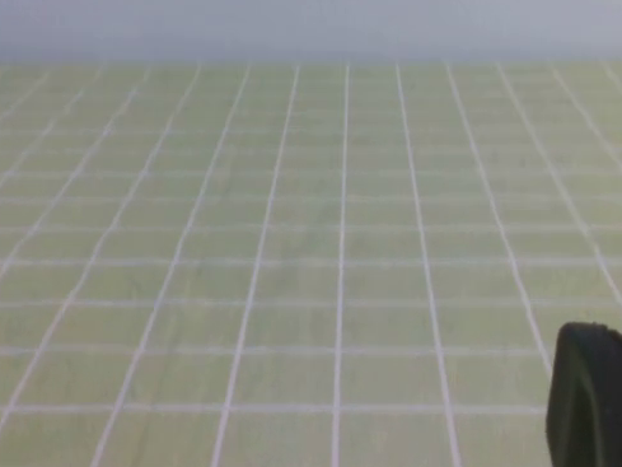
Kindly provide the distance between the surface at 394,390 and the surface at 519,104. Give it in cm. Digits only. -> 35.4
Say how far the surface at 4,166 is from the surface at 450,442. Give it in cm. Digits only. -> 39.5
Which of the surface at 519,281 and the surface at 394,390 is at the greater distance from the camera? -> surface at 519,281
